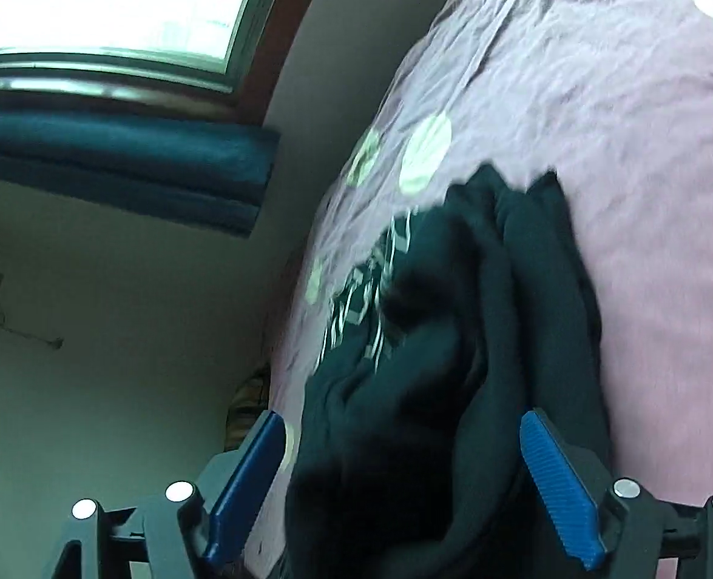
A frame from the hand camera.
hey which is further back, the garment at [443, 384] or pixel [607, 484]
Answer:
The garment at [443, 384]
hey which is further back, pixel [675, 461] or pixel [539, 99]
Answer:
Pixel [539, 99]
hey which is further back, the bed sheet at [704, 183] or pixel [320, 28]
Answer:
Pixel [320, 28]
